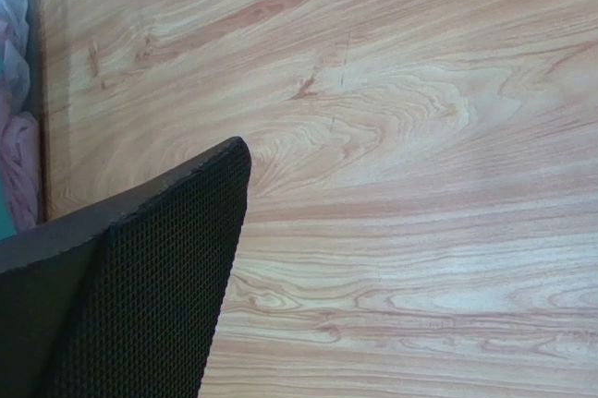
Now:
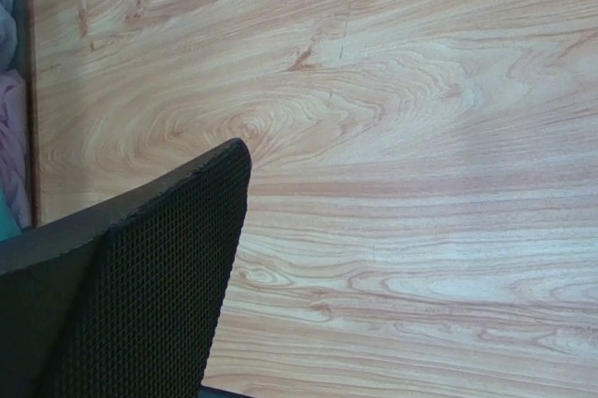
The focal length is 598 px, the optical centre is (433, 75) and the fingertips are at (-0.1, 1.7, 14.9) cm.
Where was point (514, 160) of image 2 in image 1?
[509, 173]
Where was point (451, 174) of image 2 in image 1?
[450, 190]
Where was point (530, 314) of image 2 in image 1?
[530, 322]
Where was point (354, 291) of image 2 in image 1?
[360, 310]
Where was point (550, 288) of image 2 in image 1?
[548, 295]
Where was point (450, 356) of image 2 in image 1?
[455, 369]
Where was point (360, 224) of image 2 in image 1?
[365, 244]
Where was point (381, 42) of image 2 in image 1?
[379, 67]
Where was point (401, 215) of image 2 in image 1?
[404, 233]
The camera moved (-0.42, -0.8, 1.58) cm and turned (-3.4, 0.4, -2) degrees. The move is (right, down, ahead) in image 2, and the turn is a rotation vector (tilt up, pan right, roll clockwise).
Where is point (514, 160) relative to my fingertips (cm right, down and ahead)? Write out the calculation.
In image 1: (509, 173)
Lens distortion: small
Without the rotation = (509, 173) rotated by (3.4, -0.4, 2) degrees = (501, 139)
Disparity in y = 139 - 160 = -21 px
Pixels from centre = 139 - 75 = 64 px
Depth = (focal length * move down - pixels from centre * move ahead) / disparity = (598 * (-0.8) - 64 * 1.58) / (-21) = (-478.4 - 101.12) / (-21) = -579.52 / (-21) = 27.6 cm
Right of the camera = (x - centre x) * depth / focal length = (514 - 433) * 27.6 / 598 = 3.7 cm
Down from the camera = (y - centre y) * depth / focal length = (160 - 75) * 27.6 / 598 = 3.9 cm
Offset = (right, down, depth) - fingertips = (3.7, 3.9, 27.6) - (-0.1, 1.7, 14.9) = (3.8, 2.2, 12.7) cm
Would the fingertips close on that exact spot? no
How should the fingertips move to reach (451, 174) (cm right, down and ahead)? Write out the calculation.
In image 1: (450, 190)
Lens distortion: small
Without the rotation = (450, 190) rotated by (3.4, -0.4, 2) degrees = (442, 154)
Disparity in y = 154 - 174 = -20 px
Pixels from centre = 154 - 75 = 79 px
Depth = (focal length * move down - pixels from centre * move ahead) / disparity = (598 * (-0.8) - 79 * 1.58) / (-20) = (-478.4 - 124.82) / (-20) = -603.22 / (-20) = 30.2 cm
Right of the camera = (x - centre x) * depth / focal length = (451 - 433) * 30.2 / 598 = 0.9 cm
Down from the camera = (y - centre y) * depth / focal length = (174 - 75) * 30.2 / 598 = 5.0 cm
Offset = (right, down, depth) - fingertips = (0.9, 5.0, 30.2) - (-0.1, 1.7, 14.9) = (1.0, 3.3, 15.3) cm
Would the fingertips close on that exact spot? no
